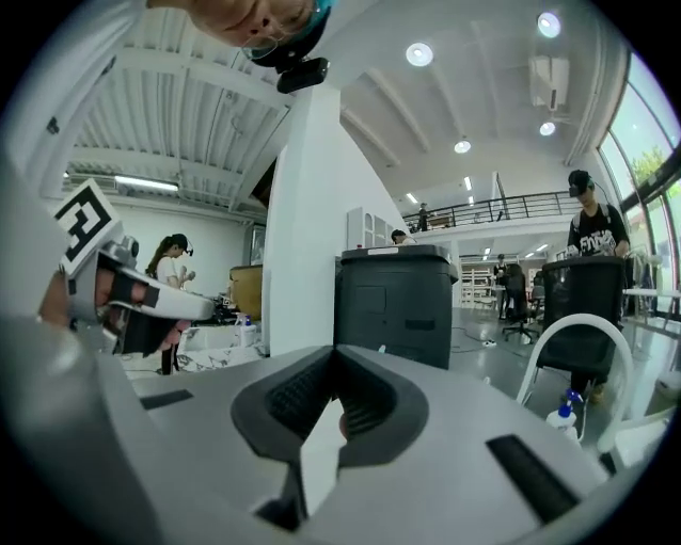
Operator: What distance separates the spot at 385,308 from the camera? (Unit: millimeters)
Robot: ~676 millimeters
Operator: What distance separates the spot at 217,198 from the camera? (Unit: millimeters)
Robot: ~2809 millimeters
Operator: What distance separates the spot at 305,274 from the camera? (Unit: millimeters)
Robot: ~670 millimeters
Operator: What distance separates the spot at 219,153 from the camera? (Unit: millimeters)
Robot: ~1620 millimeters
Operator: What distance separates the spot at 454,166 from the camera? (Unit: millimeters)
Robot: ~3831 millimeters
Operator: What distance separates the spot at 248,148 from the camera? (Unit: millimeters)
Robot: ~1647 millimeters
